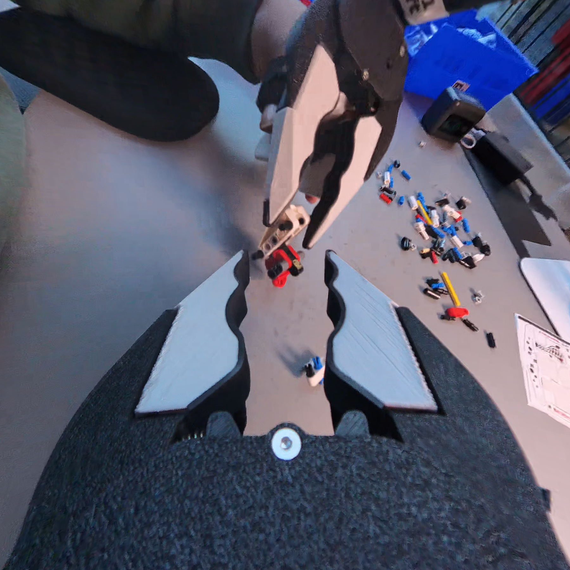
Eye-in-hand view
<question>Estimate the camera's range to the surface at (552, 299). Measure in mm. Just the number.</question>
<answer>339</answer>
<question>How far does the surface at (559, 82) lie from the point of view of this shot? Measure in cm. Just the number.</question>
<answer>320</answer>
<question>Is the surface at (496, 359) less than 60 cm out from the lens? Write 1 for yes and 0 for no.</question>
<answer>1</answer>
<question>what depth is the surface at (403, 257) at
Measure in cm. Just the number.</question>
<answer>28</answer>
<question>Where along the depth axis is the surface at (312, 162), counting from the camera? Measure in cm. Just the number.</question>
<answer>21</answer>
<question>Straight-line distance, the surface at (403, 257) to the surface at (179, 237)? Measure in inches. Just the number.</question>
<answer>9</answer>
